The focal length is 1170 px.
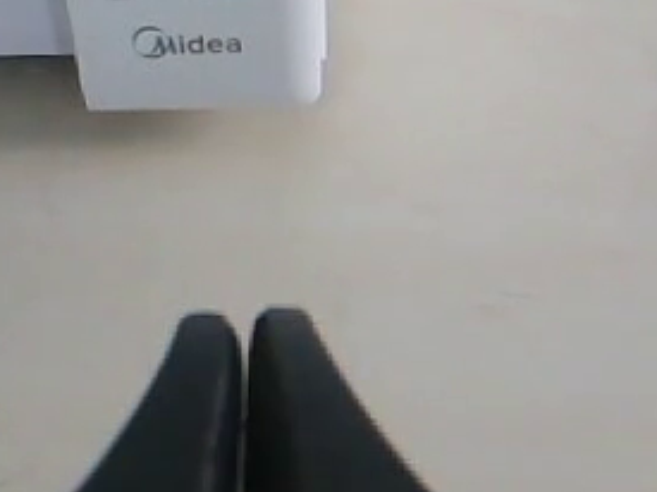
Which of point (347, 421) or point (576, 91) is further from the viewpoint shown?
point (576, 91)

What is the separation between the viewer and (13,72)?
1.447 feet

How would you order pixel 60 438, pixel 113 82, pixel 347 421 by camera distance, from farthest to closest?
pixel 113 82 → pixel 60 438 → pixel 347 421

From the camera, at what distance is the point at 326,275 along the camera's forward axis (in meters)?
0.364

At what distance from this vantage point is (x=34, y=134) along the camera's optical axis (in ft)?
1.360

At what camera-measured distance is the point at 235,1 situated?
14.18 inches

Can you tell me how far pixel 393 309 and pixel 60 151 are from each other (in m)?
0.135

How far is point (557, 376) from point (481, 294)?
35mm

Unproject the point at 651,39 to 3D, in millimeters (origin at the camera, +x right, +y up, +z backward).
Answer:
(122, 78, -449)

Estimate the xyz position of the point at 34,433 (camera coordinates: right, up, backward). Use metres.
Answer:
(-0.079, -0.050, -0.324)

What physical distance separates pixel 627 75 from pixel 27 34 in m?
0.217

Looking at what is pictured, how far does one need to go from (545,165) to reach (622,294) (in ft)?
0.196

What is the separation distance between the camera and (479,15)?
1.520 ft

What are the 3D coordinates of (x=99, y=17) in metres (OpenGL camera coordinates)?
(-0.073, 0.072, -0.365)

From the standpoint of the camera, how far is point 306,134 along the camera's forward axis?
1.353 ft

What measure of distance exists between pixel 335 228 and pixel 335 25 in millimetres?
116

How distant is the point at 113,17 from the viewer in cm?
36.5

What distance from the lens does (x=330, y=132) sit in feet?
1.356

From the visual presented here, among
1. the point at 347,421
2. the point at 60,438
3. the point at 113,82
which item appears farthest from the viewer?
the point at 113,82

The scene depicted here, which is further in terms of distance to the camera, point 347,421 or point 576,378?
point 576,378

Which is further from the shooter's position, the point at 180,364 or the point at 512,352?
the point at 512,352

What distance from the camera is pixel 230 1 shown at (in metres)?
0.360

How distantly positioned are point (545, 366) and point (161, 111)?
0.168 m
